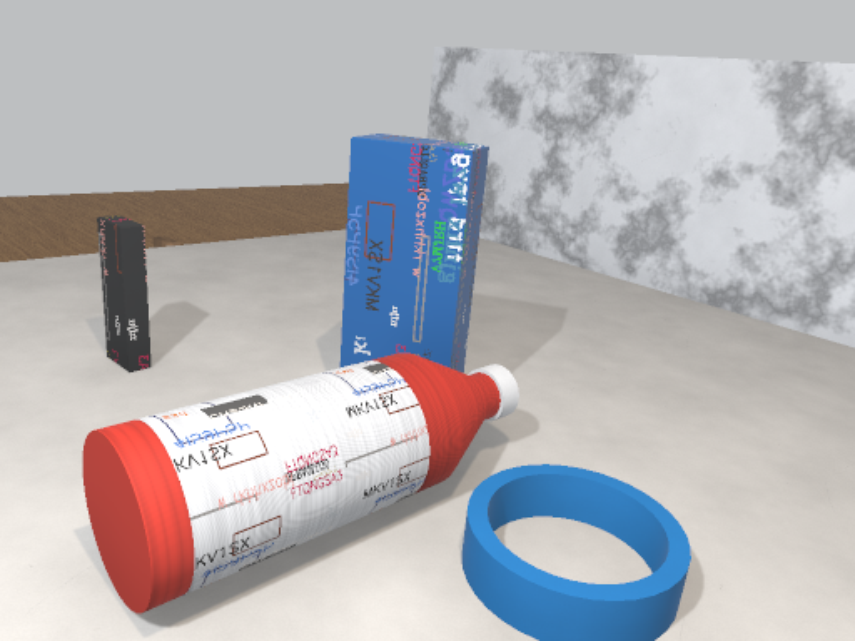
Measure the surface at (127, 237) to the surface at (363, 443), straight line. About 23 cm.
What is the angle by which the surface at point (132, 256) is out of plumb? About 0 deg.
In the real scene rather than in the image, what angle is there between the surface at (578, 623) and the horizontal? About 90 deg.
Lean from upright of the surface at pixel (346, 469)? About 17 deg.
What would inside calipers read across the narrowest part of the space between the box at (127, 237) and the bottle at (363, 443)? About 16 cm.
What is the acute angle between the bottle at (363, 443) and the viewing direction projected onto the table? About 46 deg.
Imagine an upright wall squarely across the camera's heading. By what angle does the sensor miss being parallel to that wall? About 19 deg.
